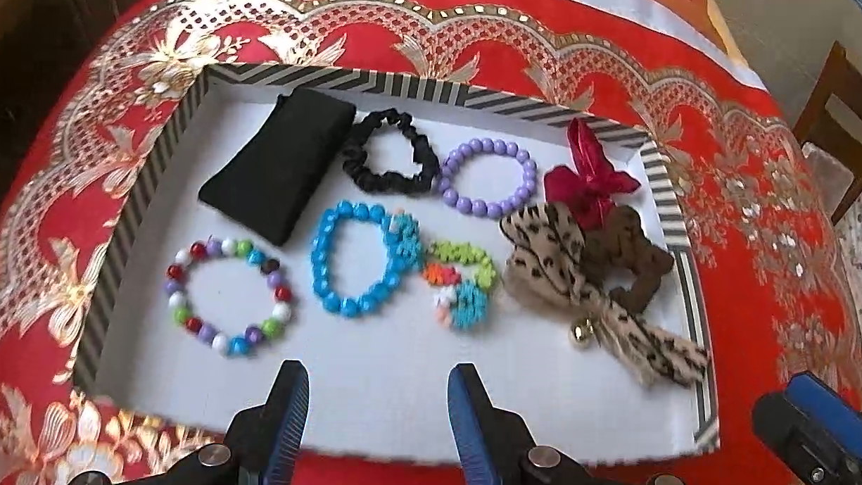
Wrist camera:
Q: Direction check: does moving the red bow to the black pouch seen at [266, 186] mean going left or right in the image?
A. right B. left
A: B
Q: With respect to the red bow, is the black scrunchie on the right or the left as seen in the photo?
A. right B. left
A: B
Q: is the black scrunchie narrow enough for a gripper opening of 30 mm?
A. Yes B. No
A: B
